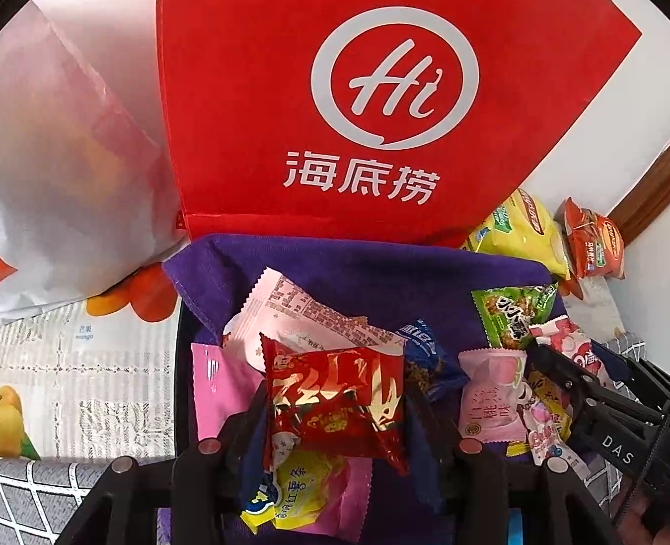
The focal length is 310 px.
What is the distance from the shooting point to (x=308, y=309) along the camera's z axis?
0.143 meters

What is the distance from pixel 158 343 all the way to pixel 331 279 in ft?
0.441

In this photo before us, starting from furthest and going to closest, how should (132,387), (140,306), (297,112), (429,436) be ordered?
(140,306) → (132,387) → (297,112) → (429,436)

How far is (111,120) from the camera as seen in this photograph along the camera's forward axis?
0.435 ft

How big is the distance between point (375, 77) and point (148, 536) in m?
0.188

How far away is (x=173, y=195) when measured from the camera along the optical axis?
0.210 meters

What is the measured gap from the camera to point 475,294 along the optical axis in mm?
261

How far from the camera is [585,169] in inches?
12.81

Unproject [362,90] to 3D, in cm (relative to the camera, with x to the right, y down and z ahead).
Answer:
(1.3, -8.9, 12.9)

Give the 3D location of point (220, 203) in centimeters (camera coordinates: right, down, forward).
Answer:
(-7.2, -4.5, 18.1)

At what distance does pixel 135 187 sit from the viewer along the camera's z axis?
0.541 feet

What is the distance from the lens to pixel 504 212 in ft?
0.895

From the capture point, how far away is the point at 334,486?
0.120 meters

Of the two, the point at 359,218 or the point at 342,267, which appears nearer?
the point at 359,218

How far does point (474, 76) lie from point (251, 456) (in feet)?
0.602

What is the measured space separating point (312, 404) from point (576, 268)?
1.457ft

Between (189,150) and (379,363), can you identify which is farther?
(189,150)

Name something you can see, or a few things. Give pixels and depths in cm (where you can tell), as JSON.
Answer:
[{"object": "purple cloth", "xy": [345, 273], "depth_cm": 23.0}, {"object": "red paper bag", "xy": [345, 104], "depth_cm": 13.6}, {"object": "white plastic bag", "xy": [47, 174]}]
